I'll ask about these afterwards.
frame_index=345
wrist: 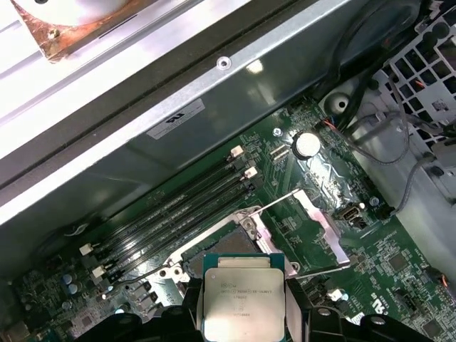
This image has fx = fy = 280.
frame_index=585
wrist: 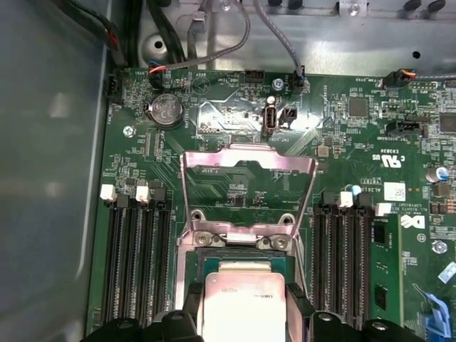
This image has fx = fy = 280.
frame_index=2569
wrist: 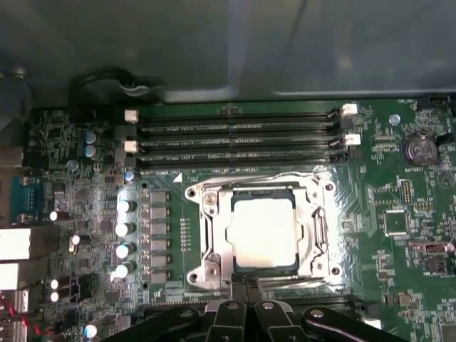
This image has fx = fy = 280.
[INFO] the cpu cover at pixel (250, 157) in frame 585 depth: 12.3 centimeters.
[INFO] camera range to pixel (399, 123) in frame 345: 25.5 centimeters.
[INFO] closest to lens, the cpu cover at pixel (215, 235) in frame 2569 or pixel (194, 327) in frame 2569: Pixel (194, 327) in frame 2569.
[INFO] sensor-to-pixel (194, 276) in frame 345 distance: 23.0 centimeters.
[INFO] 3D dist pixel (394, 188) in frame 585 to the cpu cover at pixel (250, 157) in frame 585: 10.9 centimeters.
